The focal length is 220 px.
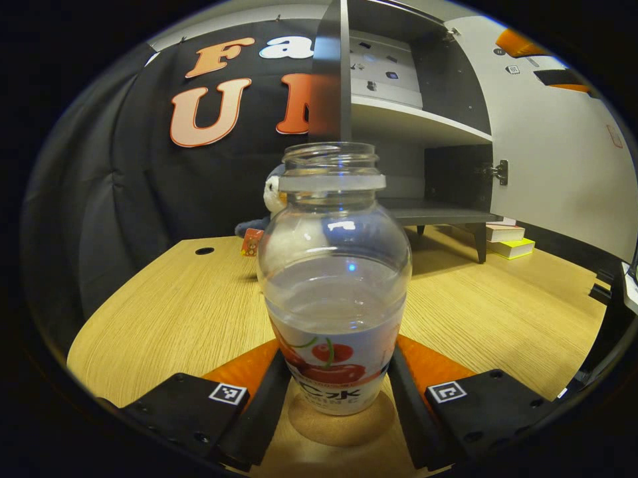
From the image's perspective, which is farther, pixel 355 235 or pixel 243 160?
pixel 243 160

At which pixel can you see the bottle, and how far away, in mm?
(335, 279), 75 mm

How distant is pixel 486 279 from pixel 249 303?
439mm

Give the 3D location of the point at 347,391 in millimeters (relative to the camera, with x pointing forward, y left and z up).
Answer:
(92, -14, -100)

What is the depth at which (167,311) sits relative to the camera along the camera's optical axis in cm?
25.5

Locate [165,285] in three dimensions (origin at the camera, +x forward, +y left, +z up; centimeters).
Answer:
(33.0, 30.7, -10.1)

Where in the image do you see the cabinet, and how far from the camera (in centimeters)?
(444,143), 40.3 centimeters

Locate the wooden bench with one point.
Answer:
[191, 312]

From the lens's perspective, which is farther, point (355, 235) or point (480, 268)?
point (480, 268)

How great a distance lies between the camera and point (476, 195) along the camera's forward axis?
0.374 meters

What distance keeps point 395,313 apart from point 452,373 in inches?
2.13

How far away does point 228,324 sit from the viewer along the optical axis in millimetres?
248

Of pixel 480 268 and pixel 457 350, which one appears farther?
pixel 480 268

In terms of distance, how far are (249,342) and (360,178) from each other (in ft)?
0.793

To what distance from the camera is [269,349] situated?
0.385 ft

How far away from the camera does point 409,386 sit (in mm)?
70

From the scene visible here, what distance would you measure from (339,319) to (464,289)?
13.39 inches

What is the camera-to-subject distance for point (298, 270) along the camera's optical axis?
7.7cm

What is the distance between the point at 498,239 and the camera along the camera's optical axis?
0.405m

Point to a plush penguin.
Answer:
[271, 199]

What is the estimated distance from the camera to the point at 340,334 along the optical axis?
0.075 metres

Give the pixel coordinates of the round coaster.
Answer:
(341, 425)
